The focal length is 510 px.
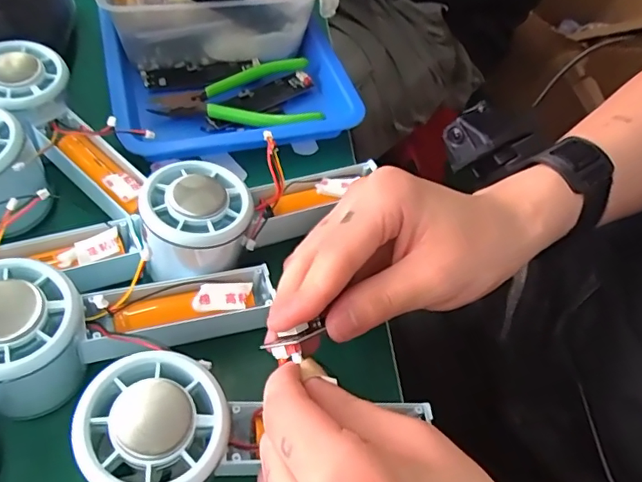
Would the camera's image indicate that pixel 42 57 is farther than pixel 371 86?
No

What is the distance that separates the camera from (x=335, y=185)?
0.32 meters

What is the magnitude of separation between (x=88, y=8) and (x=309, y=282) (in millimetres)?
387

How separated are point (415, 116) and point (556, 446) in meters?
0.55

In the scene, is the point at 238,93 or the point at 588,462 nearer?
the point at 588,462

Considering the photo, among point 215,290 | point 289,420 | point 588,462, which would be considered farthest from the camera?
point 588,462

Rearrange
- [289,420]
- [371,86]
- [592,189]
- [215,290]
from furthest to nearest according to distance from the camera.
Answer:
[371,86] > [592,189] > [215,290] > [289,420]

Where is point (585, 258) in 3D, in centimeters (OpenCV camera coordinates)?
(18.3, 1.2, 37.1)

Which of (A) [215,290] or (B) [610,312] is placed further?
(B) [610,312]

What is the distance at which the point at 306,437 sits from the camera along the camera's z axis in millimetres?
166

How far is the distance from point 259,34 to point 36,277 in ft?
0.86

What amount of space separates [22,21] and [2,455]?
10.85 inches

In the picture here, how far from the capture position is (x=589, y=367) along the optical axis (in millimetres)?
346

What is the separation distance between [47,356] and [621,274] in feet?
1.14

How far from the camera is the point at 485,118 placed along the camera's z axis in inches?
41.93

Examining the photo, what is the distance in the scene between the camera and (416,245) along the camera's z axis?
23.8 centimetres

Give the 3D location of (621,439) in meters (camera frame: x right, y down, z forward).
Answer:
(0.181, 0.121, 0.326)

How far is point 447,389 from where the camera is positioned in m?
0.38

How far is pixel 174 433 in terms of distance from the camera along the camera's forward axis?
0.19 meters

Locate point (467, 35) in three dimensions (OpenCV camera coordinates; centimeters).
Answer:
(21.2, -29.9, 76.5)

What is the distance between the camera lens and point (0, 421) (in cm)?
23.4

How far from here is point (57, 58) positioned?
1.019ft

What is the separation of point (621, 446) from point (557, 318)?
0.09 meters
